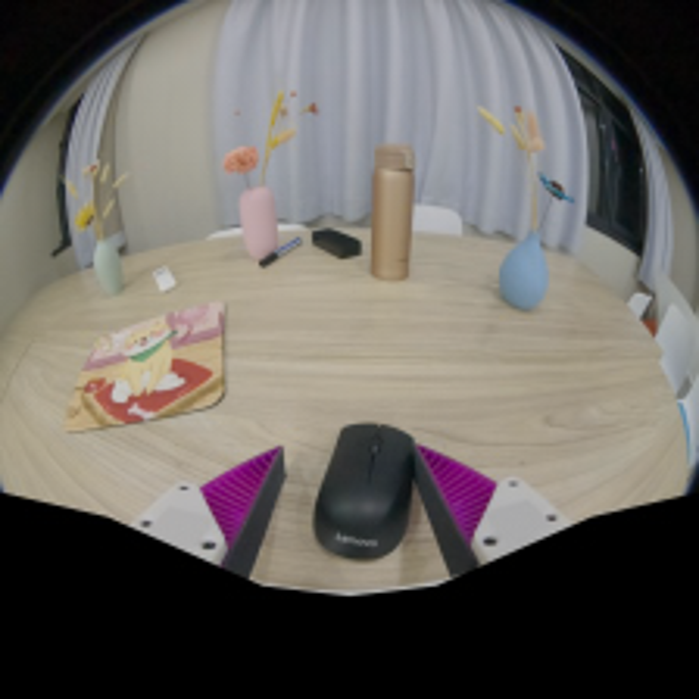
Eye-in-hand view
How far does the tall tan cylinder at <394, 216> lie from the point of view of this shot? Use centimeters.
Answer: It's roughly 36.0cm from the lens.
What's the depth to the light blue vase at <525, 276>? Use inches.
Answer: 12.9in from the camera.
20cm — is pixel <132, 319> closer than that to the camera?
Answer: no
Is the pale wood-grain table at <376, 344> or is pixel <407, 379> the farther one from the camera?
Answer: Probably the pale wood-grain table at <376, 344>.
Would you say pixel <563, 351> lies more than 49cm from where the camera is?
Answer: no
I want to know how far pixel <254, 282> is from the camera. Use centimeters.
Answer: 42.9cm.
